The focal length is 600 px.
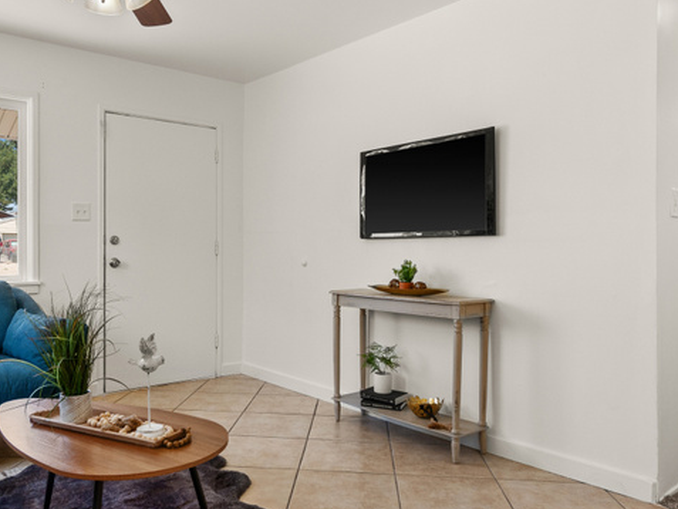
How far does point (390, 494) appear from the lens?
8.53 ft

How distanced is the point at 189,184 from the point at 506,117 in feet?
8.23

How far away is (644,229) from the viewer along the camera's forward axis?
103 inches

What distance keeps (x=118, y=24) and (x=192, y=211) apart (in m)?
1.52

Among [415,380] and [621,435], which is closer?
[621,435]

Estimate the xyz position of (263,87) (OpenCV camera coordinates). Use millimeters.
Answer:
(-618, -1336, 4720)

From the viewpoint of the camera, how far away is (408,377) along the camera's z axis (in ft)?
11.8

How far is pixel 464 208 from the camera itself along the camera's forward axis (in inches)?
129

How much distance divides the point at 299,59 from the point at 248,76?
601mm

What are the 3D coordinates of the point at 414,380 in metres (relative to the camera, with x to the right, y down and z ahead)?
(0.43, 0.73, 3.58)

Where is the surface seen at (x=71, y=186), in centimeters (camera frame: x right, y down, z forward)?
(-184, -46, 398)

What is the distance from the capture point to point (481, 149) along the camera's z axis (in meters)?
3.19

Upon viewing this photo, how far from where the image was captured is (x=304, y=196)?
14.2ft

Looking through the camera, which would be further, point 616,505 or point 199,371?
point 199,371

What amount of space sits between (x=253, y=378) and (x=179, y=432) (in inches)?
111

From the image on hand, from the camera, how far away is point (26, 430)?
2.01 m

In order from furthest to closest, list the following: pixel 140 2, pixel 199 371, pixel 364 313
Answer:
pixel 199 371 → pixel 364 313 → pixel 140 2

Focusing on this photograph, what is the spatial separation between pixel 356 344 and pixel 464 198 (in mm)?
1242

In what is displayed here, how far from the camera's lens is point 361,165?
12.6 ft

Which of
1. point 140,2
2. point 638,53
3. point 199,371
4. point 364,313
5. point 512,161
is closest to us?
point 140,2

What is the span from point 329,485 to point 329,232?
6.13ft

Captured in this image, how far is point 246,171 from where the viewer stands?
4.89 m
